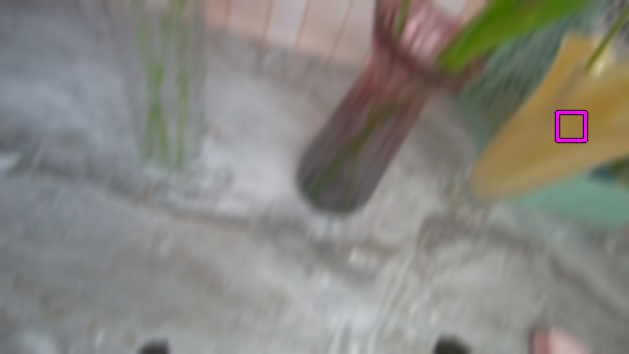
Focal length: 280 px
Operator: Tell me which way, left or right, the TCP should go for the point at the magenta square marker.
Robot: Right
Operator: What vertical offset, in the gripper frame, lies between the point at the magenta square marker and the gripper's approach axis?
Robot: 14 millimetres up
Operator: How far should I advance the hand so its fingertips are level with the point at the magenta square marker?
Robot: 222 millimetres
